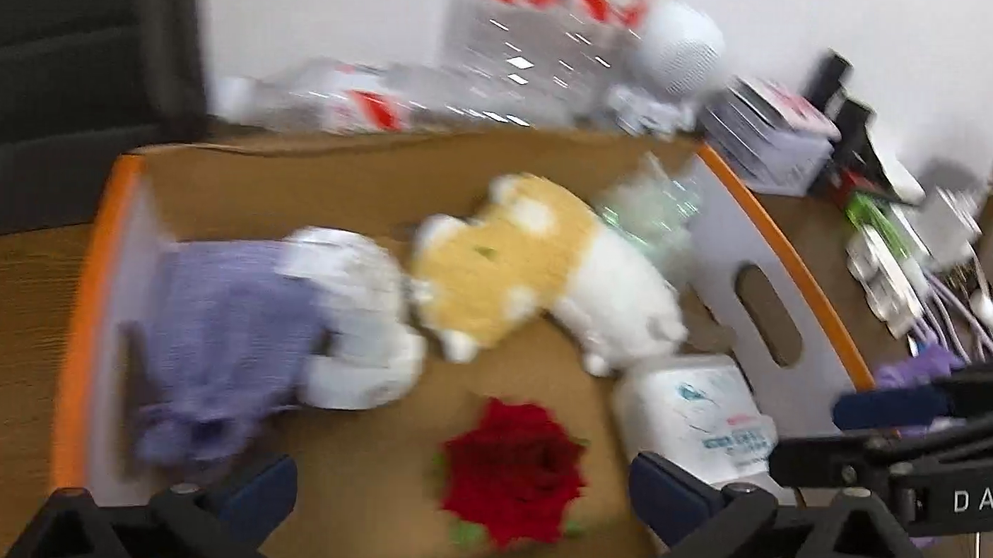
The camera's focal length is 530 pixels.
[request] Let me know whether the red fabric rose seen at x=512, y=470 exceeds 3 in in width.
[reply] no
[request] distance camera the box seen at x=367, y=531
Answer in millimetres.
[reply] 195 mm
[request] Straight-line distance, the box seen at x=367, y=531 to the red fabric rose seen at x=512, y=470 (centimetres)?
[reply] 6.2 cm
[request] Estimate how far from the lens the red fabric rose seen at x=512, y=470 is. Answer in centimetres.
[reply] 19.6 cm
